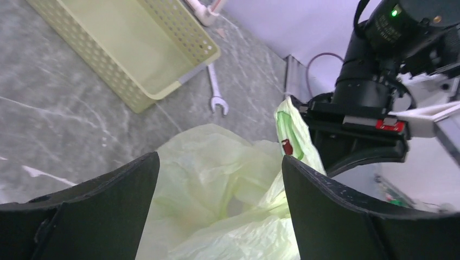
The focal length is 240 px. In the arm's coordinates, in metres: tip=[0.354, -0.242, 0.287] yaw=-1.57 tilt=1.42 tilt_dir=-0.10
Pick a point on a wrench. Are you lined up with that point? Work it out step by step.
Wrench: at (216, 97)
Spot straight below the gripper: (122, 214)
Offset right in the picture ≈ 0.144 m
Offset up in the picture ≈ 0.270 m
Picture right, in the arm's axes = (cos(yaw), sin(yaw)) = (cos(-1.57), sin(-1.57)) = (0.001, -1.000)
Picture up, in the arm's axes = (-sin(yaw), cos(yaw)) = (1.000, 0.001)
Move = offset right * picture right + offset up * picture up = 0.144 * (0.001, -1.000) + 0.270 * (1.000, 0.001) = (0.270, -0.144) m
Goal = tip + move = (0.354, -0.242) + (0.270, -0.144) = (0.624, -0.386) m
Distance to move = sqrt(0.270^2 + (-0.144)^2) = 0.306 m
Lined up (within 0.02 m)? 0.306 >= 0.02, so no
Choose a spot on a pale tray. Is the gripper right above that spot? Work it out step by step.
Pale tray: at (135, 49)
Spot straight below the gripper: (122, 214)
Offset right in the picture ≈ -0.046 m (as if seen from straight overhead; perspective puts the point's pixel right of the landing spot)
Offset up in the picture ≈ 0.305 m
Picture right, in the arm's axes = (cos(yaw), sin(yaw)) = (cos(-1.57), sin(-1.57)) = (0.001, -1.000)
Picture up, in the arm's axes = (-sin(yaw), cos(yaw)) = (1.000, 0.001)
Move = offset right * picture right + offset up * picture up = -0.046 * (0.001, -1.000) + 0.305 * (1.000, 0.001) = (0.305, 0.046) m
Goal = tip + move = (0.354, -0.242) + (0.305, 0.046) = (0.659, -0.196) m
Distance to move = sqrt(0.305^2 + 0.046^2) = 0.308 m
Lined up (within 0.02 m)? 0.308 >= 0.02, so no
